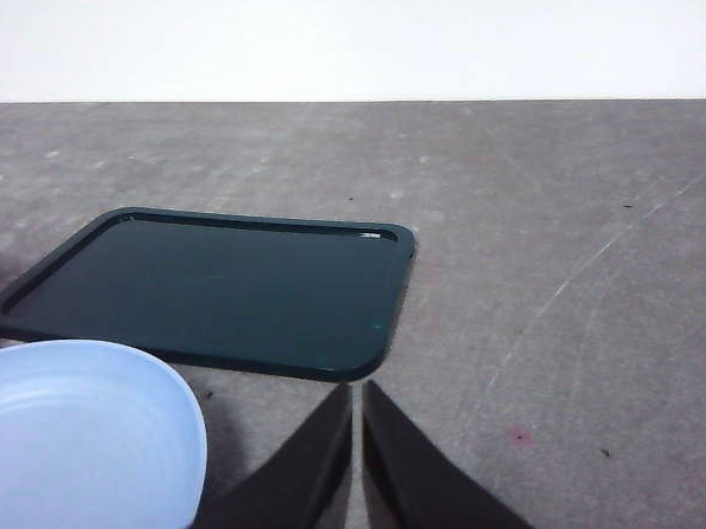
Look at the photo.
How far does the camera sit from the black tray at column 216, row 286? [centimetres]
~36.0 cm.
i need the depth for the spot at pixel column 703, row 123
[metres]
~0.578 m.
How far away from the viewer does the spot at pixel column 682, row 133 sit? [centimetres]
~55.8 cm.
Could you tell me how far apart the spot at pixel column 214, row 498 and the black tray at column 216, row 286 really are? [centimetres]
~15.5 cm.
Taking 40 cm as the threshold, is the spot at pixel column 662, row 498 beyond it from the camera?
No.
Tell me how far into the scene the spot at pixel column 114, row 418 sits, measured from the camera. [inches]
~10.9 in.
